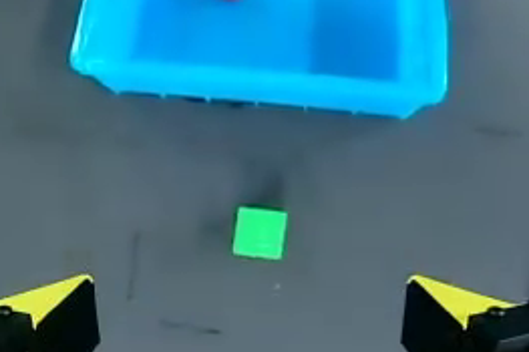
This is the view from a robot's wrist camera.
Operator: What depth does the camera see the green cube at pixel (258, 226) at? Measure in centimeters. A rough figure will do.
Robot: 26
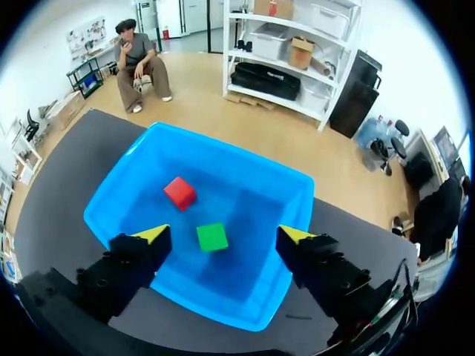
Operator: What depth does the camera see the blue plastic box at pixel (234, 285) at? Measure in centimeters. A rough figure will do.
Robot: 16
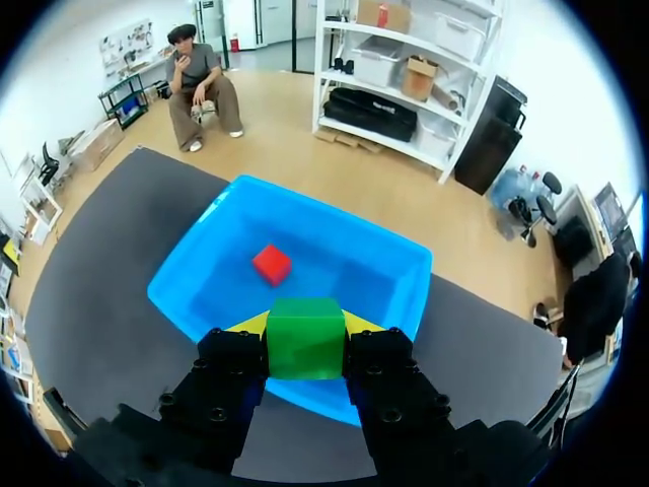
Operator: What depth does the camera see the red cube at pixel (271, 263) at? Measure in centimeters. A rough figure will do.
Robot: 22
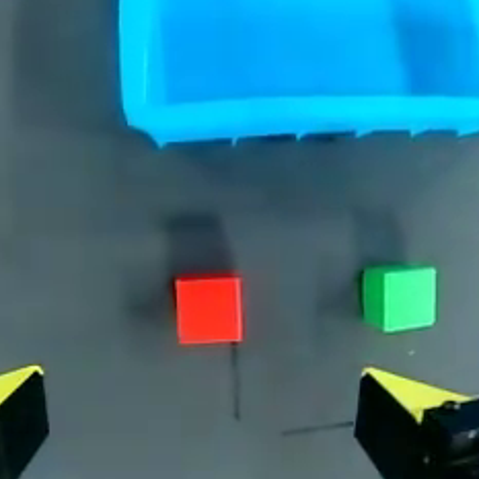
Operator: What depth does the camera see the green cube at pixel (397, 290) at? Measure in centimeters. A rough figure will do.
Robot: 19
